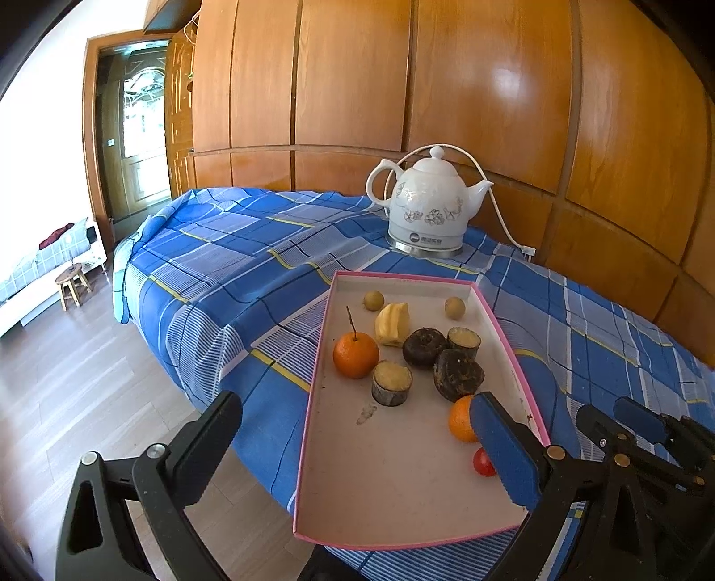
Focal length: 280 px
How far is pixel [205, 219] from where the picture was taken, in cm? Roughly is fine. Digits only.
62
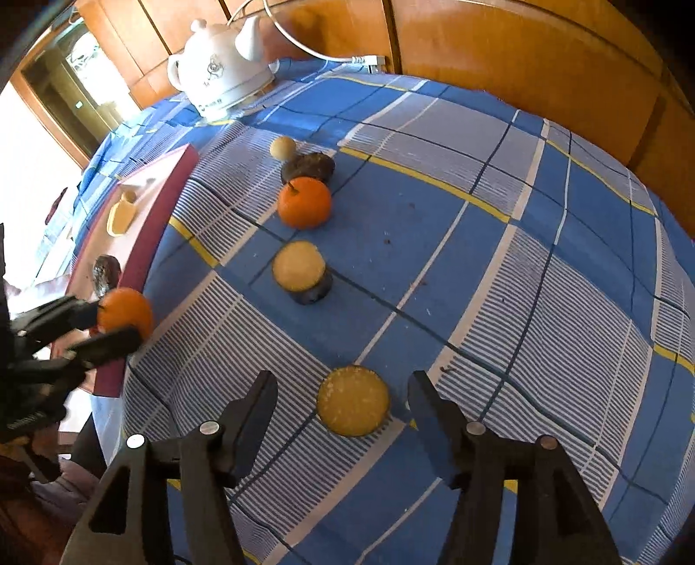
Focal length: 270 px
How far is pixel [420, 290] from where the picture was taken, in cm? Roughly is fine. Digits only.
16
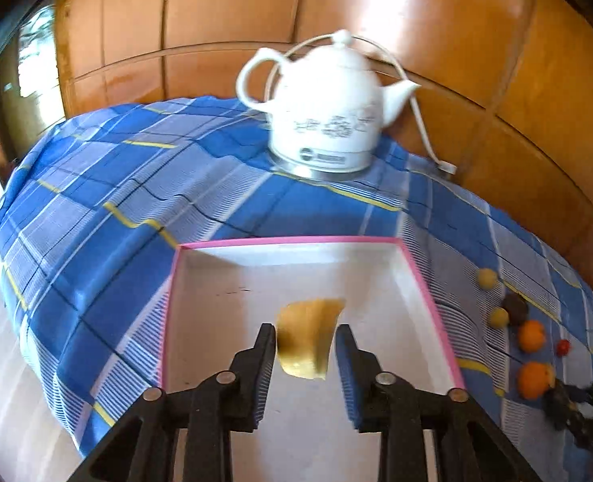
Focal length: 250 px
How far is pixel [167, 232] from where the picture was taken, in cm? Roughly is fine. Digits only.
21
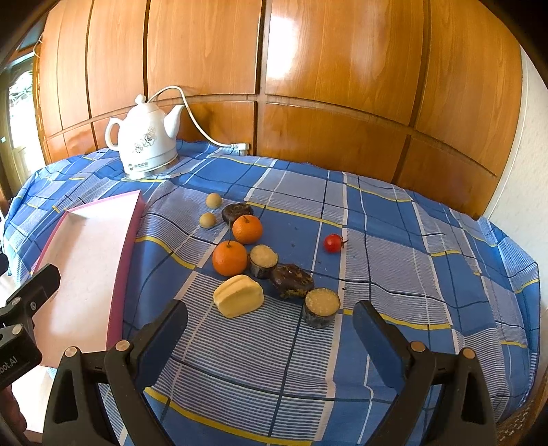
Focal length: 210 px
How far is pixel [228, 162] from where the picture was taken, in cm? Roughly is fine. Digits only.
47
